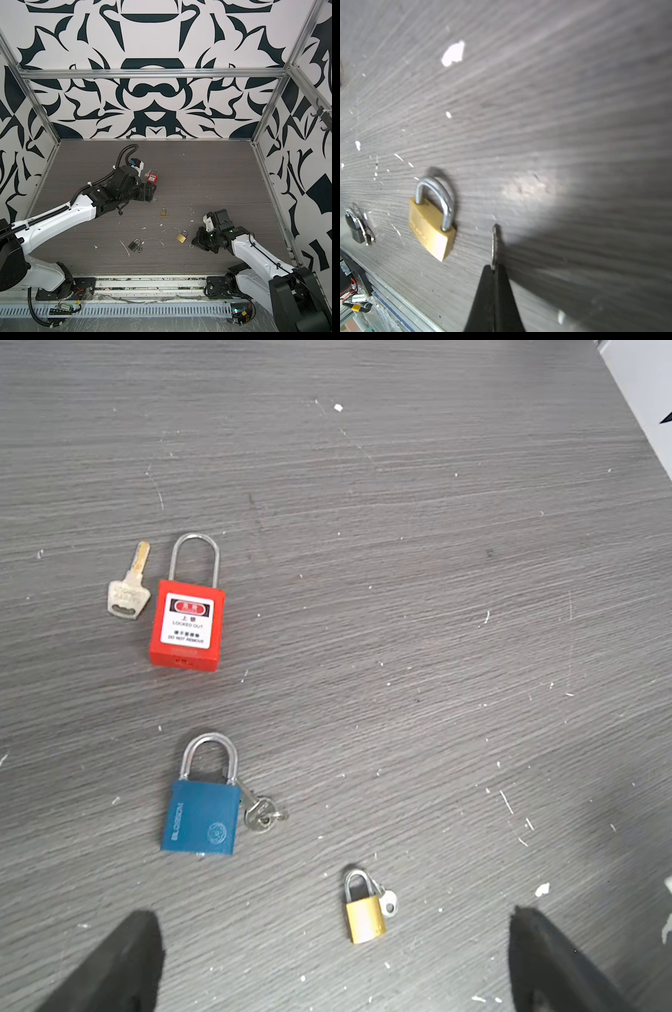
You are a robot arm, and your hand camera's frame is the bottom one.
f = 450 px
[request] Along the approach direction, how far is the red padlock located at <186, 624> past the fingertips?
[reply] 19.4 centimeters
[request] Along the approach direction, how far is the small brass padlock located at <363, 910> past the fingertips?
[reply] 11.4 centimeters
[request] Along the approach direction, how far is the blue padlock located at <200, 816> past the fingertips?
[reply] 12.6 centimeters
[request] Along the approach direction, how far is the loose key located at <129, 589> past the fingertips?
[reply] 21.7 centimeters
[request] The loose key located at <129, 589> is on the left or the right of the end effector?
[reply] left
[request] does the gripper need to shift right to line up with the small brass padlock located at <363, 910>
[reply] yes
